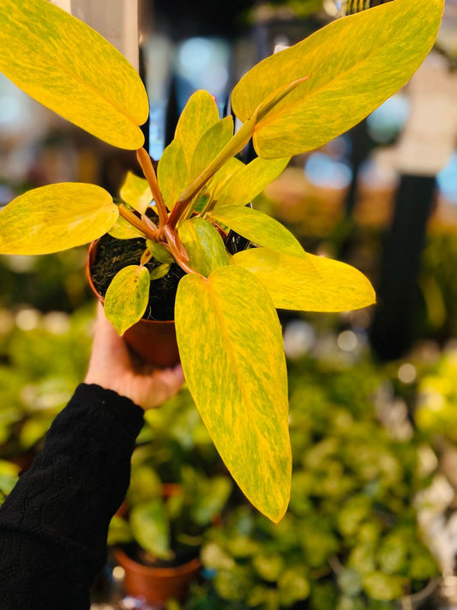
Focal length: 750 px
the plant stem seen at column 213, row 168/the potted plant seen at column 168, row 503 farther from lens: potted plant
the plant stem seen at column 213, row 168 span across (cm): 0.8
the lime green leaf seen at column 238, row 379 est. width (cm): 7.4
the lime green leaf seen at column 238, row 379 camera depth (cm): 57.2
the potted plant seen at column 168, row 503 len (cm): 30.0
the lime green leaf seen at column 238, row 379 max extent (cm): 19.3
